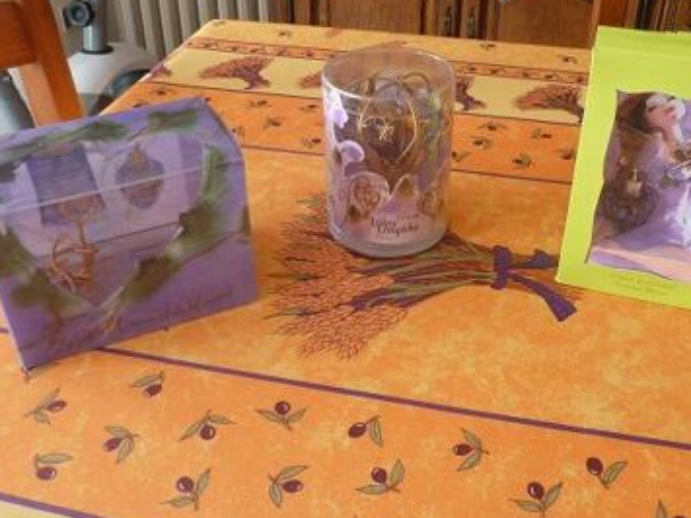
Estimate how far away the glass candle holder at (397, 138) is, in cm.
59.7
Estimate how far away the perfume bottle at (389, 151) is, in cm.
59.7
